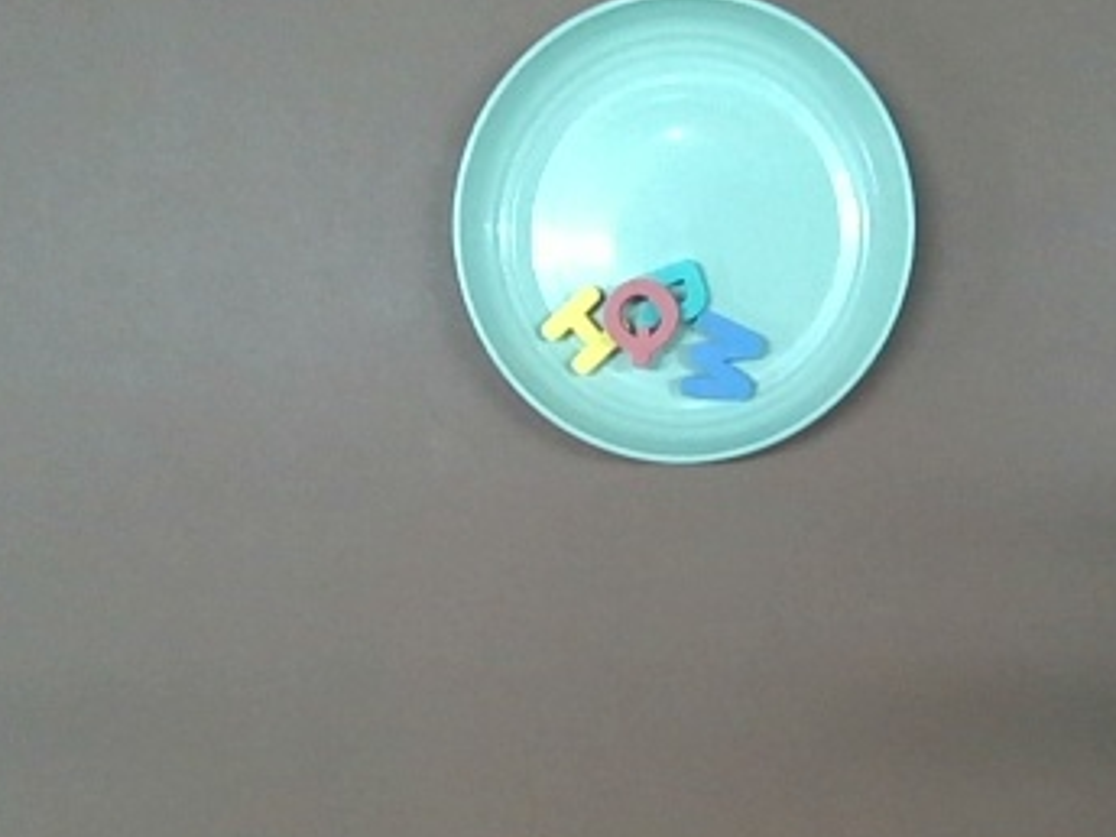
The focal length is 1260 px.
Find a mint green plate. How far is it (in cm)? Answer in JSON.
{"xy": [828, 76], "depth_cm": 53.5}
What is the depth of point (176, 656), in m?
0.607
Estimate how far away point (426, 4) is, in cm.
55.3
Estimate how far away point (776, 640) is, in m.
0.596
